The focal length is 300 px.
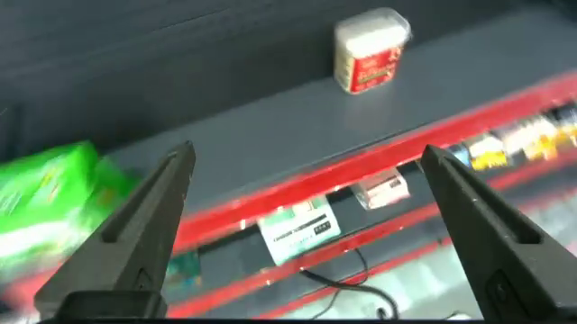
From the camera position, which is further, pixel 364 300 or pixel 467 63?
pixel 364 300

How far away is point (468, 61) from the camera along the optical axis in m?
0.42

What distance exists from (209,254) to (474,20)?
29.10 inches

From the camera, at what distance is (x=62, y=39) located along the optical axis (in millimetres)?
427

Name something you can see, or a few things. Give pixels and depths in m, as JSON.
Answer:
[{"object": "green packet", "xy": [50, 194], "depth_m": 0.260}, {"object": "tub", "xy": [370, 49], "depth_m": 0.347}]

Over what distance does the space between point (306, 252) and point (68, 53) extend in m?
0.59

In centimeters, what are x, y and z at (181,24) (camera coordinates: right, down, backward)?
(-17.0, -22.9, -46.7)

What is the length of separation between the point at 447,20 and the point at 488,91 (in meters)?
0.17

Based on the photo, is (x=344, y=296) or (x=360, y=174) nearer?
(x=360, y=174)

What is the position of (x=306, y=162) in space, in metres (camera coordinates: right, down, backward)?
(0.023, -0.006, -0.363)

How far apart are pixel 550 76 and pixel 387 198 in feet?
1.34

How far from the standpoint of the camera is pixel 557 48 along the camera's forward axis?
1.370ft

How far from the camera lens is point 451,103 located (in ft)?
1.24

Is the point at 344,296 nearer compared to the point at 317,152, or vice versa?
the point at 317,152

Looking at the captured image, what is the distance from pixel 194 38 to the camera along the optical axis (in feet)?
1.61

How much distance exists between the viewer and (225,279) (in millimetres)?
724

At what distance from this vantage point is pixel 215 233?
364mm

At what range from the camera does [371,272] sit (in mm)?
1100
